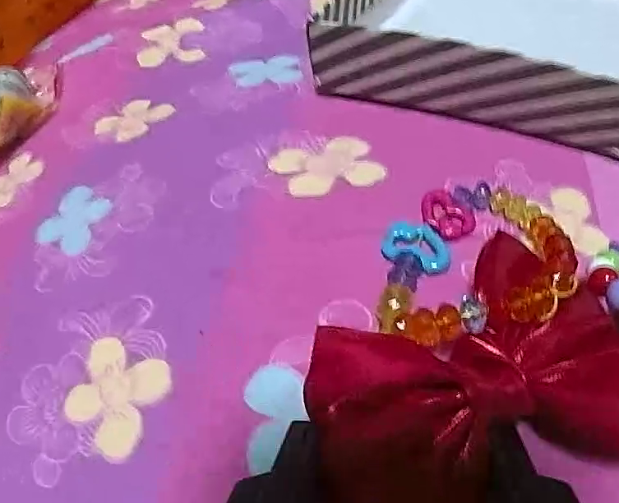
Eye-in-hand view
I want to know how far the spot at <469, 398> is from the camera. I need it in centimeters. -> 10.8 cm
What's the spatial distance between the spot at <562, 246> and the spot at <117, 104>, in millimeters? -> 235 mm
